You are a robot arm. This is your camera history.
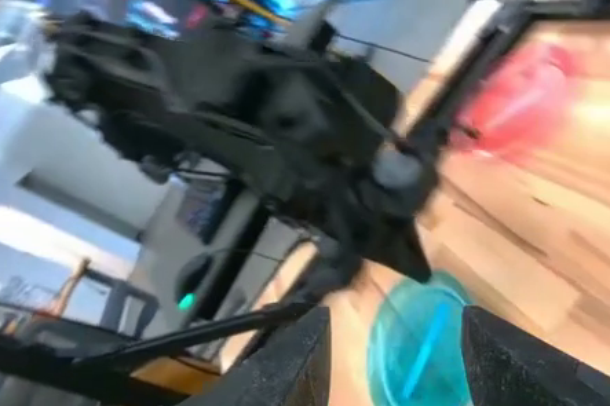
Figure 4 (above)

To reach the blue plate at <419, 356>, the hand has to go right.
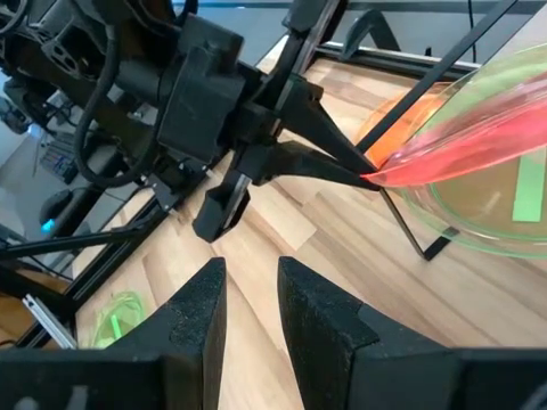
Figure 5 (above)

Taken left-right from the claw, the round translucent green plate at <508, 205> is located 156 millimeters right.
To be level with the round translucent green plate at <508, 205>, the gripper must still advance 103 millimeters.
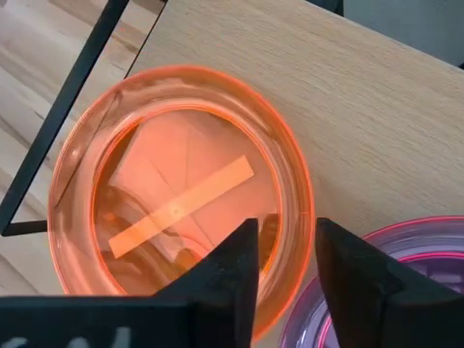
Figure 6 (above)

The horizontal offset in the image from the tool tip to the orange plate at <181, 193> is 56 millimeters left.
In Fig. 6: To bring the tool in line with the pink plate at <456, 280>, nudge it right.
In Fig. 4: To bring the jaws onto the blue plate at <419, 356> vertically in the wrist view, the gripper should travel 202 millimeters down.
